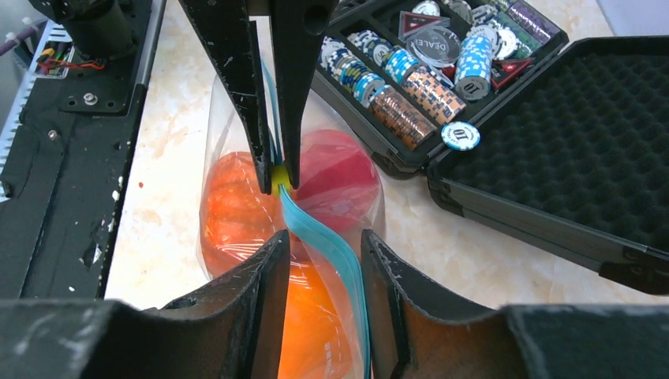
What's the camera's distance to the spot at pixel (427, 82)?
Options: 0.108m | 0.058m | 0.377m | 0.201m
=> 0.377m
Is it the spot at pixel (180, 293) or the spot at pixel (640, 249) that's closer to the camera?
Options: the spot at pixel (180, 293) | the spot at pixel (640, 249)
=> the spot at pixel (640, 249)
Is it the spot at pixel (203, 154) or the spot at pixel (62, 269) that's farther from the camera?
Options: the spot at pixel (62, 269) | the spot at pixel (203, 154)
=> the spot at pixel (203, 154)
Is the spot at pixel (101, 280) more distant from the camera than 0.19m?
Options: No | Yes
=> Yes
